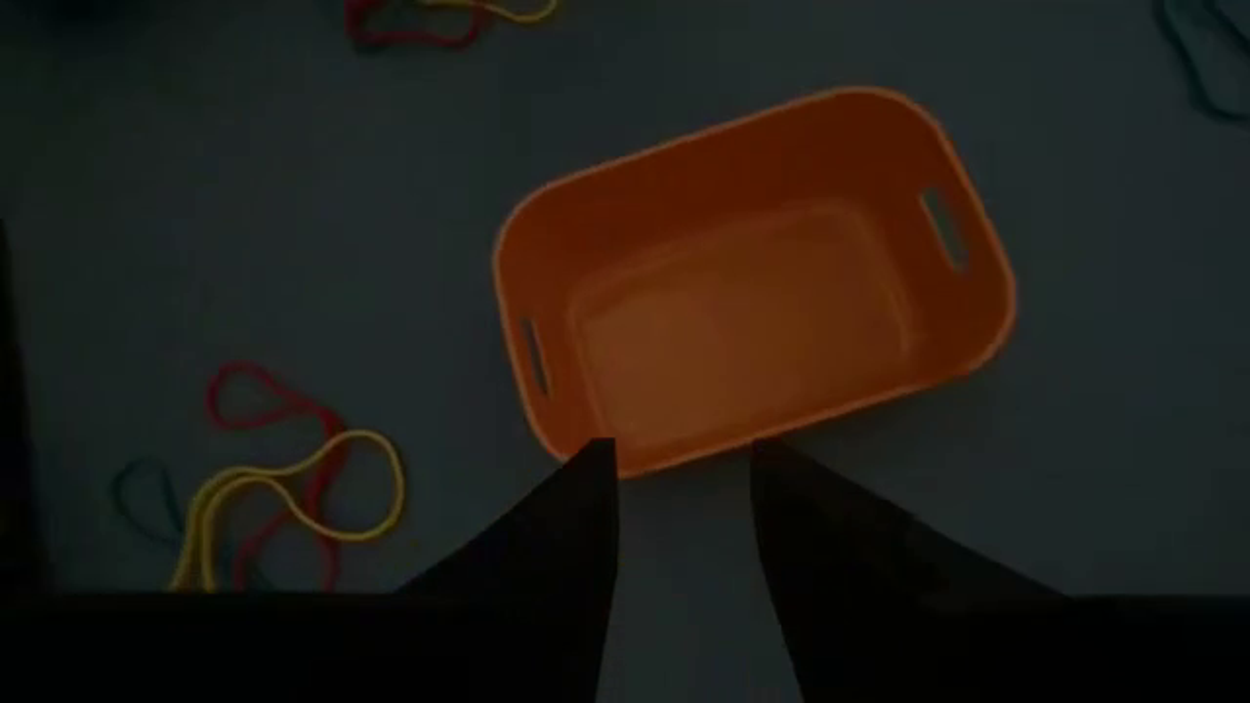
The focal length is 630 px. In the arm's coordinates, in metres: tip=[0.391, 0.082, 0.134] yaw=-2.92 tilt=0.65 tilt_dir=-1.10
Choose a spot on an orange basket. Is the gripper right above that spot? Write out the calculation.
Orange basket: at (752, 276)
Spot straight below the gripper: (724, 498)
Gap right in the image ≈ 0.014 m
Gap up in the image ≈ 0.089 m
Image right, in the arm's axes = (cos(yaw), sin(yaw)) = (cos(-2.92), sin(-2.92)) = (-0.976, -0.220)
Image up, in the arm's axes = (-sin(yaw), cos(yaw)) = (0.220, -0.976)
Move = gap right * image right + gap up * image up = 0.014 * (-0.976, -0.220) + 0.089 * (0.220, -0.976) = (0.006, -0.090) m
Goal = tip + move = (0.391, 0.082) + (0.006, -0.090) = (0.397, -0.008) m
Length of the move = sqrt(0.006^2 + (-0.090)^2) = 0.090 m
Lined up (within 0.02 m)? 0.090 >= 0.02, so no
